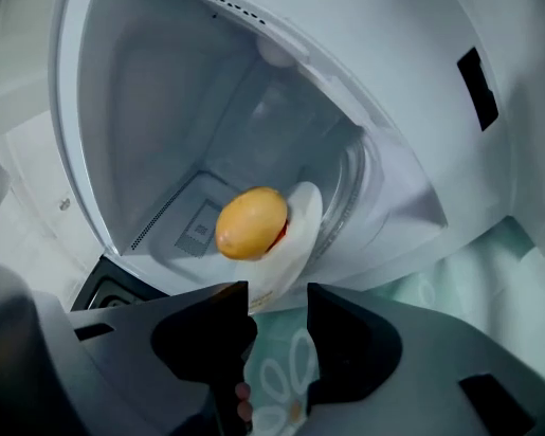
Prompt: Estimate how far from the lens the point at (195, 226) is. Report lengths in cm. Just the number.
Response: 30.1

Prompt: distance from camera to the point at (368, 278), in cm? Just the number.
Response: 9.1

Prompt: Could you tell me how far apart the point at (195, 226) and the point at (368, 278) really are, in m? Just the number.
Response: 0.300

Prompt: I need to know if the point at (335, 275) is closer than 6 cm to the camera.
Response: No

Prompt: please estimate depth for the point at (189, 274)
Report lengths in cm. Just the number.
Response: 23.7

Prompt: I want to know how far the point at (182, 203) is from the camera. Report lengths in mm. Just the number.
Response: 293

